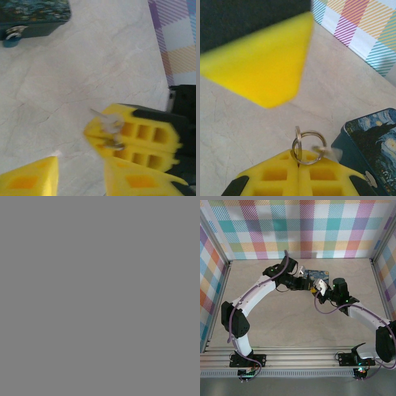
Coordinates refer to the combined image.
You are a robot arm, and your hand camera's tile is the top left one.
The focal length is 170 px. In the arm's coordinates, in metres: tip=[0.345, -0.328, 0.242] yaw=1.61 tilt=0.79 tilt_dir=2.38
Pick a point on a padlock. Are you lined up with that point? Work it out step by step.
Padlock: pixel (12, 36)
Where the gripper would land, going straight down: (1, 131)
Gap right in the image: about 0.005 m
Gap up in the image: about 0.146 m
Image right, in the arm's axes = (cos(yaw), sin(yaw)) = (cos(1.61), sin(1.61)) = (-0.039, 0.999)
Image up, in the arm's axes = (-sin(yaw), cos(yaw)) = (-0.999, -0.039)
Move = gap right * image right + gap up * image up = 0.005 * (-0.039, 0.999) + 0.146 * (-0.999, -0.039) = (-0.146, -0.001) m
Goal = tip + move = (0.345, -0.328) + (-0.146, -0.001) = (0.199, -0.329) m
Distance to move = sqrt((-0.146)^2 + (-0.001)^2) = 0.146 m
Lined up (within 0.02 m)? 0.146 >= 0.02, so no
